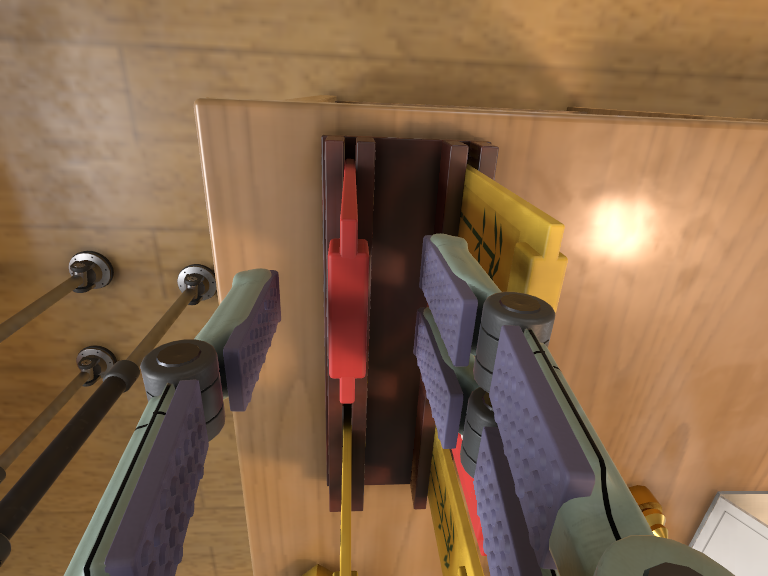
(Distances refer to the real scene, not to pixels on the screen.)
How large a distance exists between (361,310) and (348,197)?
39 mm

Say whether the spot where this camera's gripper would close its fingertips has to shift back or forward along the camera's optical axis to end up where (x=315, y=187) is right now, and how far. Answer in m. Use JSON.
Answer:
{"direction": "forward", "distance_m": 0.109}

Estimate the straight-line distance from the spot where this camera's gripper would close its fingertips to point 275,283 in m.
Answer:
0.028

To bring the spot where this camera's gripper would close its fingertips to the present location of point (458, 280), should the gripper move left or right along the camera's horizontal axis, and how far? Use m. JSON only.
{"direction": "right", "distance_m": 0.028}

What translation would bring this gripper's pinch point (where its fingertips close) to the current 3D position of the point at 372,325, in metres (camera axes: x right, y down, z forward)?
(0.003, 0.013, 0.140)

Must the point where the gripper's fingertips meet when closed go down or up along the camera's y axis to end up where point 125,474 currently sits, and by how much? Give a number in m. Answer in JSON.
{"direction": "down", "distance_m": 0.018}

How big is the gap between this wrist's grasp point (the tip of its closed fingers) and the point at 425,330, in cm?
2.5

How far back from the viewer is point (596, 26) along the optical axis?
3.041 feet

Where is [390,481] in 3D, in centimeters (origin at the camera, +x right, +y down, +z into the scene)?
(0.5, 14.6, 32.7)

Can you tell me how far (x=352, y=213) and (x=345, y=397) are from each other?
0.201ft

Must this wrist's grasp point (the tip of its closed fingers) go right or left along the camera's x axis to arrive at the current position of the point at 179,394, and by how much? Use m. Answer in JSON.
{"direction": "left", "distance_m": 0.029}

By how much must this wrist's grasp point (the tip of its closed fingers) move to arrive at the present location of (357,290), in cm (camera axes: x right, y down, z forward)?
(0.2, -0.9, -0.1)

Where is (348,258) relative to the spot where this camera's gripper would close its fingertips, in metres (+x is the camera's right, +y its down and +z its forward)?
(0.000, -0.018, -0.005)

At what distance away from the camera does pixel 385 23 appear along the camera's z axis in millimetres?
898

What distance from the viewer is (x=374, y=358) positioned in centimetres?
28.0

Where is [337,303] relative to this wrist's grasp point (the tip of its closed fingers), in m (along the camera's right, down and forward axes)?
(-0.004, -0.005, 0.000)

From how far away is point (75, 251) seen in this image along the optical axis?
1051mm

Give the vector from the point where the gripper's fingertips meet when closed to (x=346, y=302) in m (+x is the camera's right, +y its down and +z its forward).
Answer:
(-0.001, -0.006, 0.000)

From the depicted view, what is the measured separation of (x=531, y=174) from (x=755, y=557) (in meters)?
0.368

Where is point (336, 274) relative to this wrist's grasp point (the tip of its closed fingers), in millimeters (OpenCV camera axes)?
(-4, -14, -4)
